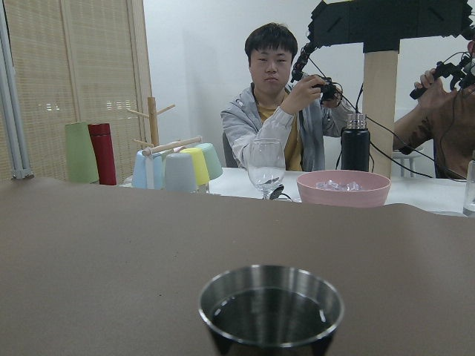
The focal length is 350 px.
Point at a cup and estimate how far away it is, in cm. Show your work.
Pixel: (180, 179)
Endpoints: (165, 172), (194, 172)
Size in the image = 194 - 165 = 29 px
True size ≈ 6.3 cm
Distance from the camera = focal length * true size / size in the image = 350 * 6.3 / 29 = 76.0 cm
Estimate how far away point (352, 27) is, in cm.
102.5
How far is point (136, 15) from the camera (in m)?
1.960
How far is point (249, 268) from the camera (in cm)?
13.5
